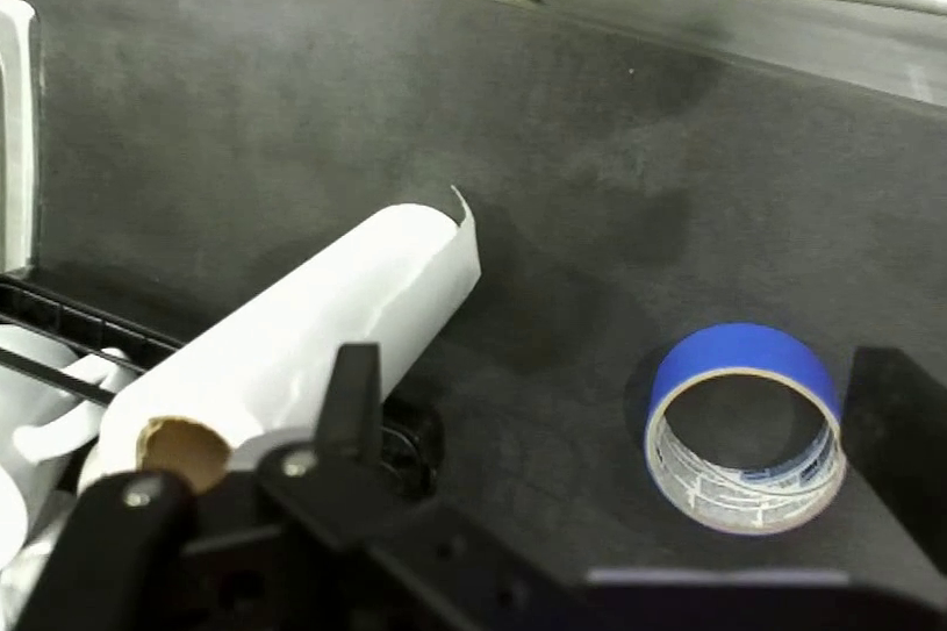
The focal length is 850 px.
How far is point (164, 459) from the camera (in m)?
0.270
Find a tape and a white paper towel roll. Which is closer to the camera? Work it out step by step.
Tape: pixel (750, 501), depth: about 40.1 cm
White paper towel roll: pixel (382, 286), depth: about 34.1 cm
Compare the depths: 34.1 < 40.1
Closer: white paper towel roll
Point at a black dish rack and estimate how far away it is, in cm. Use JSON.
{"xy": [6, 298], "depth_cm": 47.6}
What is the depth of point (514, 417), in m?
0.456
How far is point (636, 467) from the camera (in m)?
0.445
